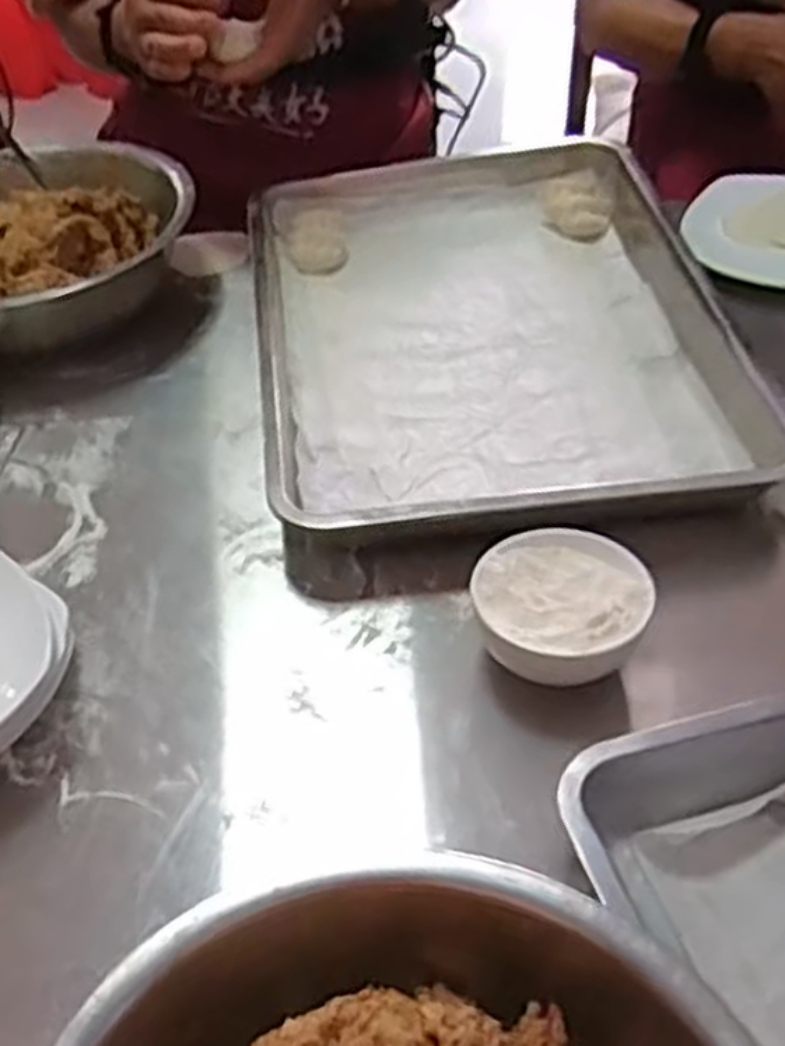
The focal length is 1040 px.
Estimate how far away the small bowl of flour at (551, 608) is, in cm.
58.9
